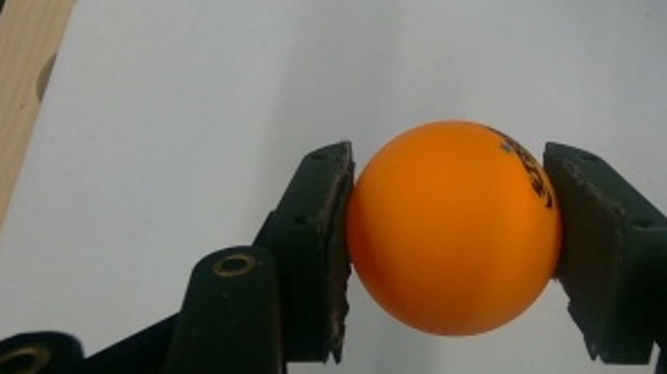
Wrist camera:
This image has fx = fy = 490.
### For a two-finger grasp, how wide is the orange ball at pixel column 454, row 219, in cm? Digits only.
3.3

